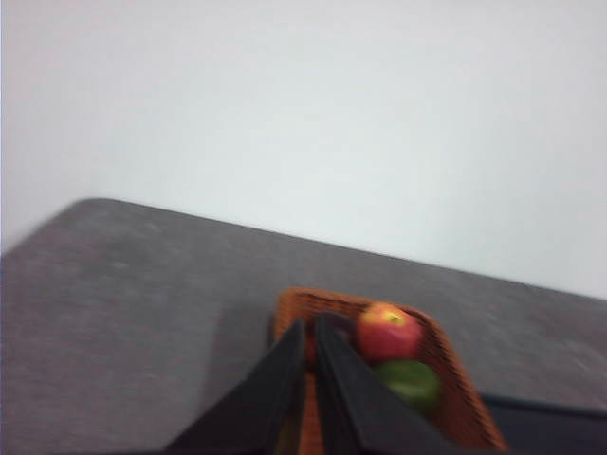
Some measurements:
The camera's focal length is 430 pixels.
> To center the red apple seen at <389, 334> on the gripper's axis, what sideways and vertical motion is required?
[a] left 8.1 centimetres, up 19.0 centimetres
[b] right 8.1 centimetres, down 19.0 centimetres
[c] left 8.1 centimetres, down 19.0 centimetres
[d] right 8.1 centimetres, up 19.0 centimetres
[b] right 8.1 centimetres, down 19.0 centimetres
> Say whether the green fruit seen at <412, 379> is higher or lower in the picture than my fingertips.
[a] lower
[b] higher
[a] lower
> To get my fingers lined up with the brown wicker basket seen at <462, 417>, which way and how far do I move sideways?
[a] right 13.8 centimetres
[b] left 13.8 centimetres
[a] right 13.8 centimetres
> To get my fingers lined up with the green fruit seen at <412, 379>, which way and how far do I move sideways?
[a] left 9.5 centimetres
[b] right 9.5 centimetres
[b] right 9.5 centimetres
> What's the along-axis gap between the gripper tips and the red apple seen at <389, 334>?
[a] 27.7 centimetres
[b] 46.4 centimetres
[a] 27.7 centimetres
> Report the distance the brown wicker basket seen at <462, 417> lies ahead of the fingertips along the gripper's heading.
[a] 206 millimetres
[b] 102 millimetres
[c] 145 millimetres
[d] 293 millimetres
[a] 206 millimetres
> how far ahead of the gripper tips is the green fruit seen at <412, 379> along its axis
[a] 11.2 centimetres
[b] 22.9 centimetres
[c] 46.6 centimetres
[b] 22.9 centimetres
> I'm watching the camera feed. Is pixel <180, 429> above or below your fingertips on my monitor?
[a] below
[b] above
[a] below
